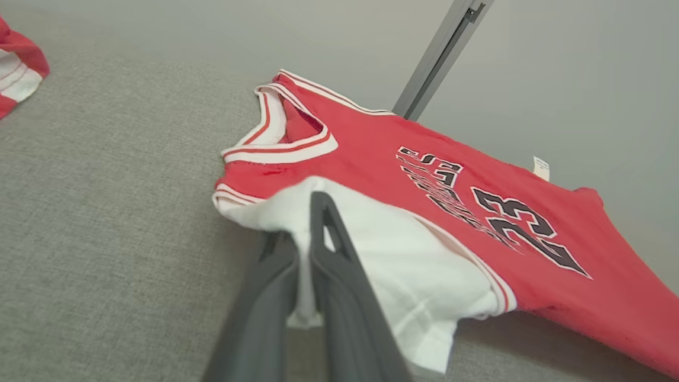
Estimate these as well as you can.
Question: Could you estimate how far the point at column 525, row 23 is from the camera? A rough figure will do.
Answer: around 26 inches

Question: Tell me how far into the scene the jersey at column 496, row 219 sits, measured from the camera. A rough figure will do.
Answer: around 12 inches

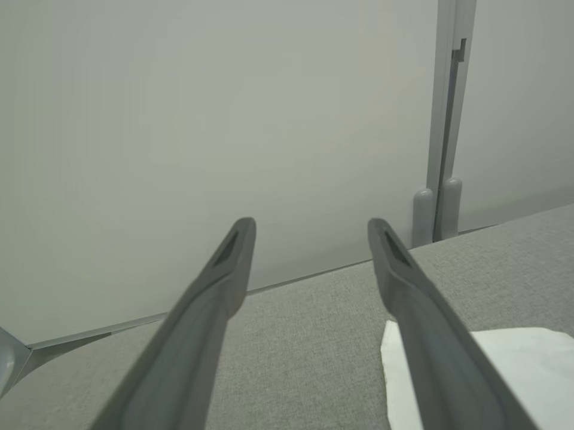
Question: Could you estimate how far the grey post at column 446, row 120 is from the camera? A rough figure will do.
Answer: around 18 inches

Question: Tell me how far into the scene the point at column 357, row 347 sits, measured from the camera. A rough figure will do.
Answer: around 9 inches

